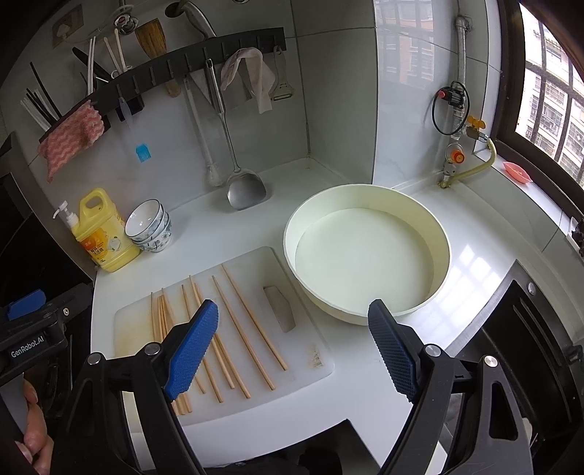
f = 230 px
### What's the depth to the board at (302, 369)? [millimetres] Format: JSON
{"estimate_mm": 289}

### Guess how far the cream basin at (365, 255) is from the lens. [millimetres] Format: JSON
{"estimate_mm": 389}

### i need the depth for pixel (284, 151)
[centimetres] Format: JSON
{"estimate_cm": 59.3}

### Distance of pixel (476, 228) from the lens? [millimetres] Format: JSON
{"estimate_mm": 423}

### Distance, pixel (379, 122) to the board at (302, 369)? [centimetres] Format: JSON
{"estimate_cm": 43.3}

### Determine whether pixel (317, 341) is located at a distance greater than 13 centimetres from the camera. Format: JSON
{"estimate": true}

